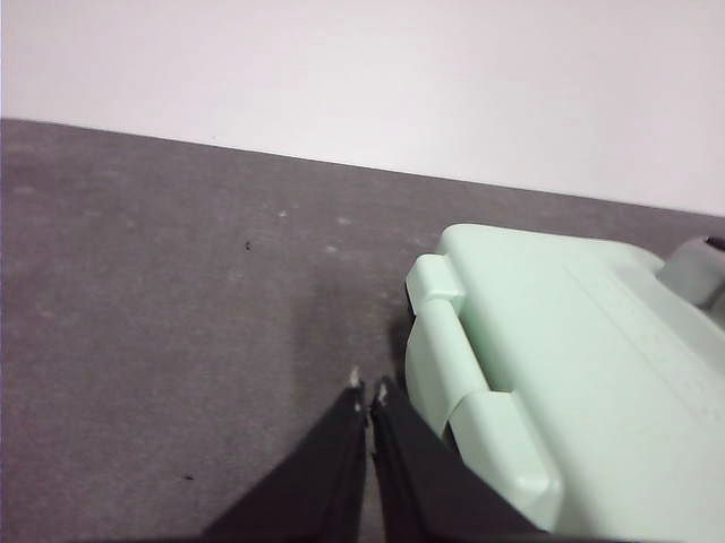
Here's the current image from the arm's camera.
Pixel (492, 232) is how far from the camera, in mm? It's about 353 millimetres away.
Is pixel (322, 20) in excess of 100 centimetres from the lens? No.
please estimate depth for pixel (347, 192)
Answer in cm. It's 61.7 centimetres away.
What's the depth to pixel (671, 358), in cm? Its depth is about 24.9 centimetres.
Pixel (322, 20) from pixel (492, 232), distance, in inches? Straight line: 16.0 inches.
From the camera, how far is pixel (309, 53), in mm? That's 637 millimetres.
